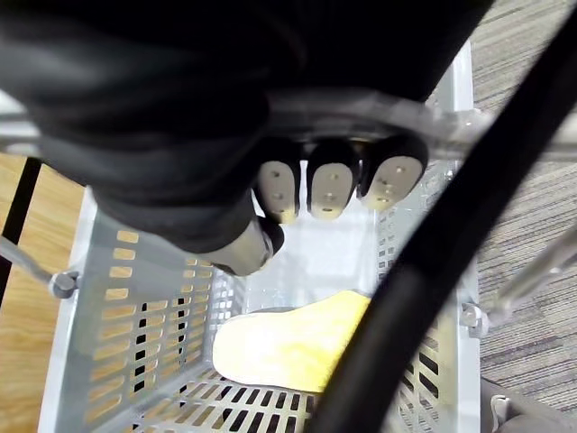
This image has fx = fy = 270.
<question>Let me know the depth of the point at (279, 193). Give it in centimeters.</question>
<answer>9.4 centimeters</answer>
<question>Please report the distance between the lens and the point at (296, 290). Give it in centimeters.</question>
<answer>34.9 centimeters</answer>
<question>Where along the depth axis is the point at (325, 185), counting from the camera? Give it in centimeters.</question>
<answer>9.1 centimeters</answer>
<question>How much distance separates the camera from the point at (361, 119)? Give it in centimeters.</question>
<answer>7.4 centimeters</answer>
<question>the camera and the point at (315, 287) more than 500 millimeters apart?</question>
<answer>nope</answer>
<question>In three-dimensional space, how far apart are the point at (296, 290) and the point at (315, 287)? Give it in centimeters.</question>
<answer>2.6 centimeters</answer>
